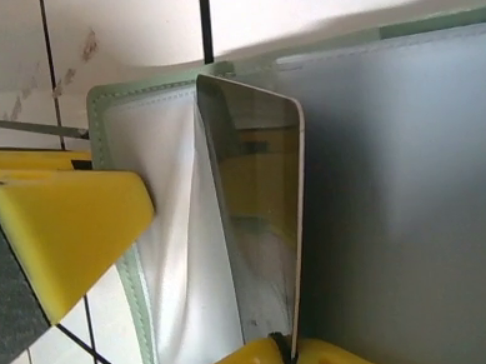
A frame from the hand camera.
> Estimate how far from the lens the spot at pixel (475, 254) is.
About 7.8 cm from the camera.
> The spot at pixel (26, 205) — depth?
Approximately 11.5 cm.
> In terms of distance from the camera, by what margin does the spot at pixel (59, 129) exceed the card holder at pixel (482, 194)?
Something like 12.9 cm.
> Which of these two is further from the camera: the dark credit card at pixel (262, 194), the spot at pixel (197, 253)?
The spot at pixel (197, 253) is the more distant one.
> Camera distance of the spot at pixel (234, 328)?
The camera is 13.3 cm from the spot at pixel (234, 328).
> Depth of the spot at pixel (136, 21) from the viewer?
Maybe 14.6 cm.
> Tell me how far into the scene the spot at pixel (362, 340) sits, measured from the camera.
It's roughly 9.9 cm from the lens.
